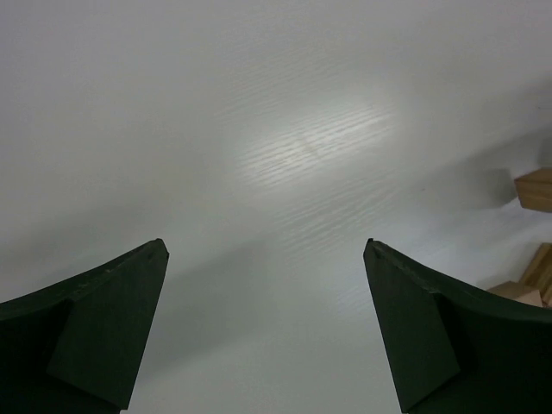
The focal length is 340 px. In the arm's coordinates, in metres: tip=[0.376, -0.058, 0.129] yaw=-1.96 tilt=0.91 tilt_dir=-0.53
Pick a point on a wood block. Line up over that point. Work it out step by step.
Wood block: pixel (533, 187)
Going straight down, the gripper lands at: (242, 234)
Error right in the image ≈ 0.250 m
Error up in the image ≈ 0.038 m
Image right, in the arm's axes = (cos(yaw), sin(yaw)) = (cos(-1.96), sin(-1.96)) = (-0.379, -0.925)
Image up, in the arm's axes = (-sin(yaw), cos(yaw)) = (0.925, -0.379)
Move = error right * image right + error up * image up = 0.250 * (-0.379, -0.925) + 0.038 * (0.925, -0.379) = (-0.060, -0.246) m
New position = tip + move = (0.376, -0.058) + (-0.060, -0.246) = (0.316, -0.304) m
Length of the move = sqrt((-0.060)^2 + (-0.246)^2) = 0.253 m
Lined up already (within 0.02 m)? 0.253 >= 0.02, so no
